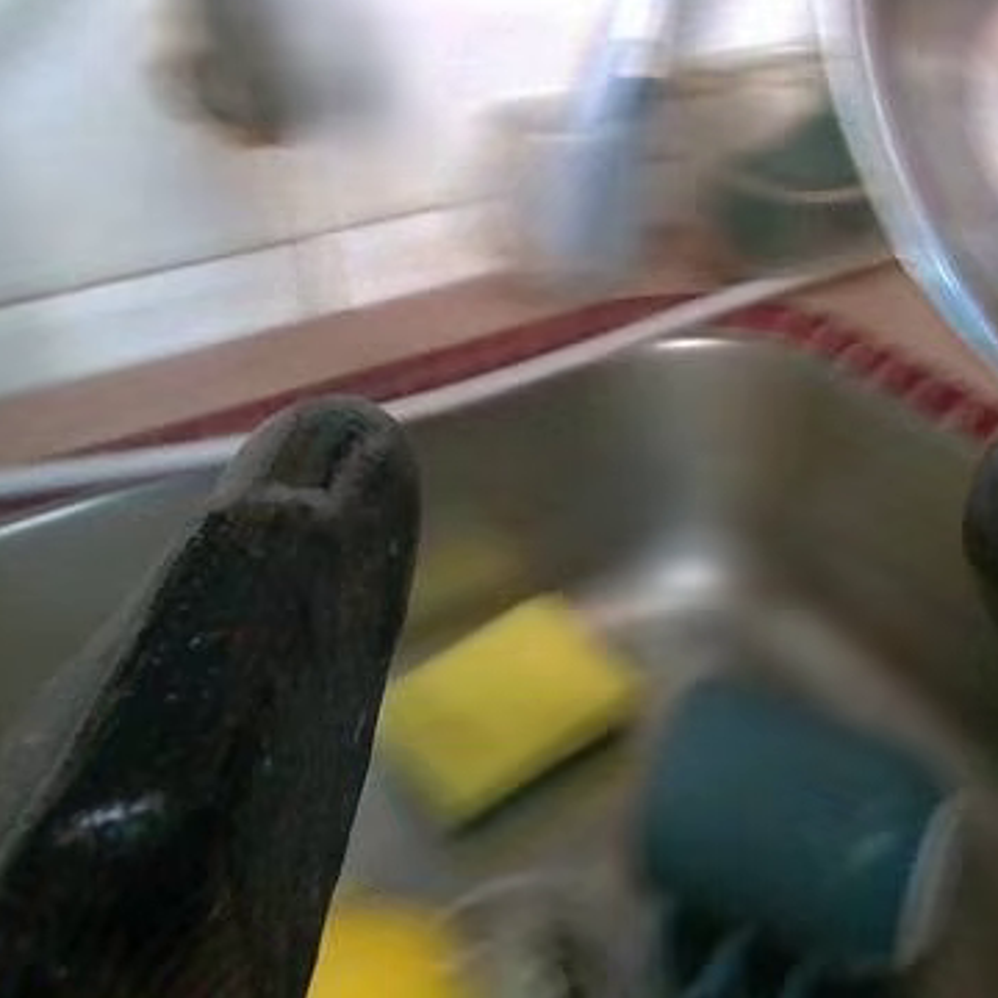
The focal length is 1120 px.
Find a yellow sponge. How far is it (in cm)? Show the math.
Position in the image: (511, 699)
Opposite edges: (398, 774), (604, 643)
Apparent size = sqrt((604 - 398)^2 + (774 - 643)^2) = 244 px
Physical size: about 10.0 cm
Distance from the camera = focal length * physical size / apparent size = 1120 * 10.0 / 244 = 45.9 cm
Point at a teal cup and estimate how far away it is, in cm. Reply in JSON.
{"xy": [788, 830], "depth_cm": 35.5}
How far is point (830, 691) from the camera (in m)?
0.476
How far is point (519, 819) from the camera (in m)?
0.437
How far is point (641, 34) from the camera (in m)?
0.446
